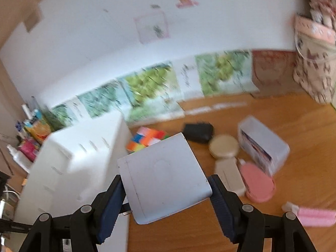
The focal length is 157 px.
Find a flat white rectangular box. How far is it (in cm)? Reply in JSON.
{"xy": [165, 177], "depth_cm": 10.4}
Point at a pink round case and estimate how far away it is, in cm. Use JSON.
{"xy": [257, 184], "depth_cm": 19.8}
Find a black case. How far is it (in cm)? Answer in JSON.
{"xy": [198, 132], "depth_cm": 29.4}
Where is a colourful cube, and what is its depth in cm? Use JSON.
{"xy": [146, 139], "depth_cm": 27.1}
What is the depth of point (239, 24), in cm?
28.7
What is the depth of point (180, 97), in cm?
43.1
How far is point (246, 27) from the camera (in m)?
0.290
